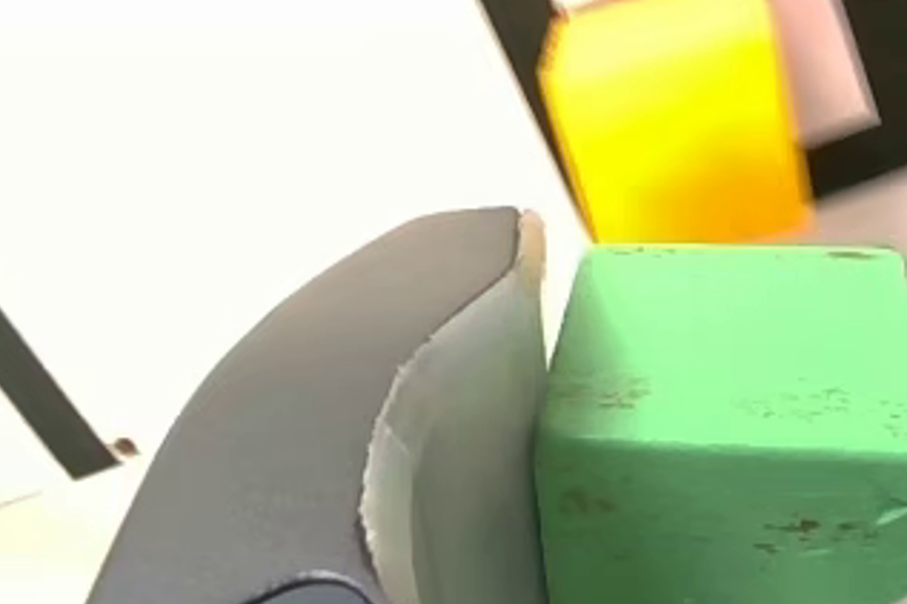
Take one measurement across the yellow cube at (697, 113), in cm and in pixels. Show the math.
Real size ≈ 4.1 cm
Edges: (560, 143), (787, 95)
Apparent size = √((787 − 560)² + (143 − 95)²) = 232 px
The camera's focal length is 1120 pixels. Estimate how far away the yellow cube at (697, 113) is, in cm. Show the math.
Distance from the camera = focal length × real size ÷ apparent size = 1120 × 4.1 ÷ 232 = 19.8 cm
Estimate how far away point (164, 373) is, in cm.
33.7
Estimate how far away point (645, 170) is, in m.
0.204
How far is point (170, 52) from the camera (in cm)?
28.7
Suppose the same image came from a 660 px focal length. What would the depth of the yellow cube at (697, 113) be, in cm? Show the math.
Distance from the camera = focal length × real size ÷ apparent size = 660 × 4.1 ÷ 232 = 11.7 cm
